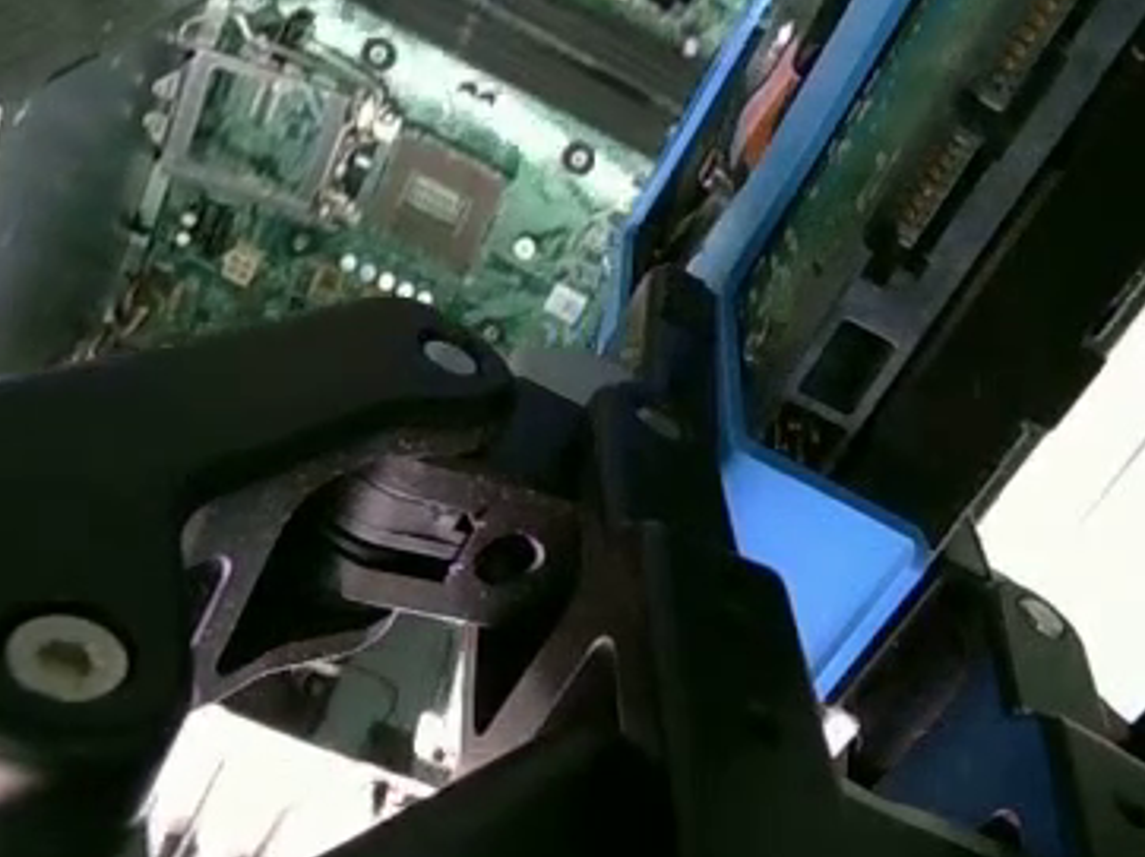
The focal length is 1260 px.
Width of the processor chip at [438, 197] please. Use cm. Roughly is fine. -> Roughly 4 cm.
